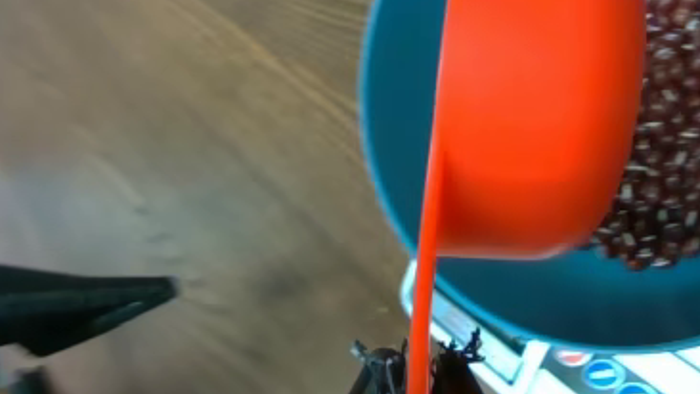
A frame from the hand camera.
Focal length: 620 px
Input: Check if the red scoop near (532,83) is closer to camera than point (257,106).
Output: yes
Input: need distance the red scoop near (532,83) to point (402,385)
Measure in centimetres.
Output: 5 cm
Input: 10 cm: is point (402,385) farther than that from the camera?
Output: no
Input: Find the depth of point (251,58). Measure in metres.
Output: 0.44 m
